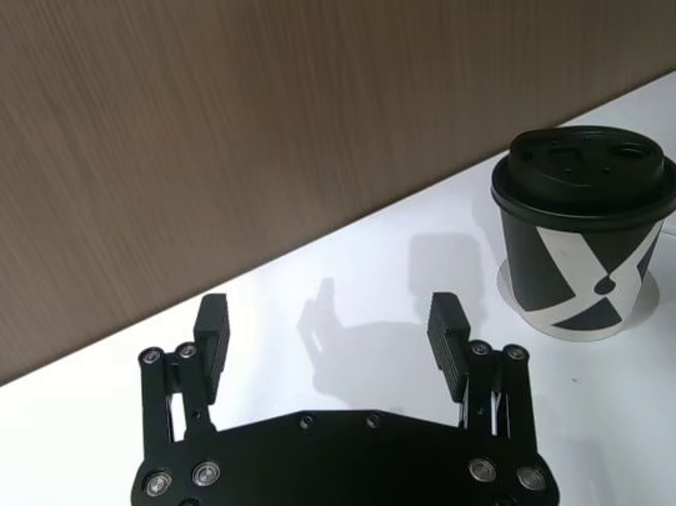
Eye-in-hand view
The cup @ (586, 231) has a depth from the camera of 22.6 centimeters.
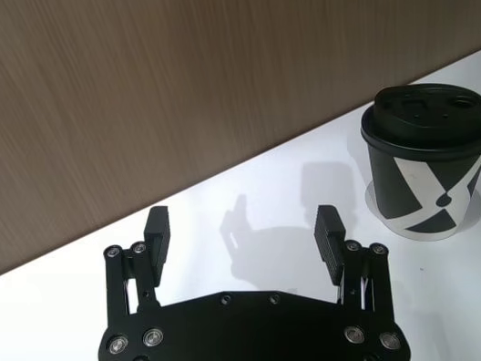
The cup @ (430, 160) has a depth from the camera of 22.6 centimeters.
